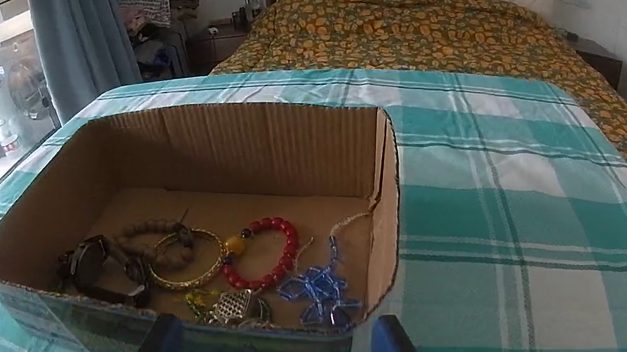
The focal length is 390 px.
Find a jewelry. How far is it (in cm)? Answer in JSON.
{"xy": [235, 246], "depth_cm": 30.2}
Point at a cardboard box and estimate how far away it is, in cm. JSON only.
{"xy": [315, 166], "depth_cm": 33.3}
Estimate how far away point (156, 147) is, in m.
0.356
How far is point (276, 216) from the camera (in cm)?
34.1
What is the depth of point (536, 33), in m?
1.491
